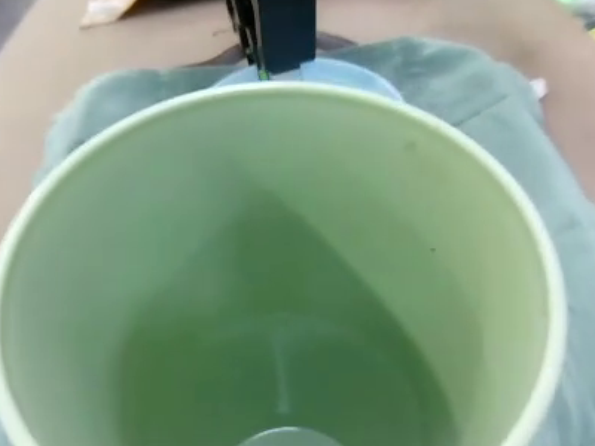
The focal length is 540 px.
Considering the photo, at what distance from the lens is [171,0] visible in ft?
1.738

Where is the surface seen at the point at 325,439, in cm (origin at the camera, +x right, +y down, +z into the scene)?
(1.1, 7.8, 18.6)

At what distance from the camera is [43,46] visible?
1.609 ft

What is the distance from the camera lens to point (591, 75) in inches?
16.13

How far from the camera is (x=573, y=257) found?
0.259m

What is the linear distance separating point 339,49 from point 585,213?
0.671 feet

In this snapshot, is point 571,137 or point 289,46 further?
point 571,137

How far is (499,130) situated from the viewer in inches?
12.96

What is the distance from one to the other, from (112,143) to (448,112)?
11.22 inches

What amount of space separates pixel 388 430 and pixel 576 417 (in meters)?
0.107

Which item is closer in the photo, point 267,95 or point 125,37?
point 267,95

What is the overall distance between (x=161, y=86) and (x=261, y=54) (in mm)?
148

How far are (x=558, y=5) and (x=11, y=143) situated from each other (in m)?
0.544

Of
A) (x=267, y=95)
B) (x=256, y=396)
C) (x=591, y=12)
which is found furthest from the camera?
(x=591, y=12)

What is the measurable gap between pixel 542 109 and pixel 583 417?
0.807ft

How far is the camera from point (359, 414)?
0.564ft

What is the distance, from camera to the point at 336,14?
0.482 meters

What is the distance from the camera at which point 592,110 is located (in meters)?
0.374

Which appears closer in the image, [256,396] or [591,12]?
[256,396]

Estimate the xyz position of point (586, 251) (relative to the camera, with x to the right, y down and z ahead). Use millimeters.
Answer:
(152, 13, 257)

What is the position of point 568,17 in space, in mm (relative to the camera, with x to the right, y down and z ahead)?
(280, -215, 485)

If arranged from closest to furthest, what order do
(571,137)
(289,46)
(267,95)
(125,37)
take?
(267,95)
(289,46)
(571,137)
(125,37)

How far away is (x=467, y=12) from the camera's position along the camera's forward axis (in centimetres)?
48.1
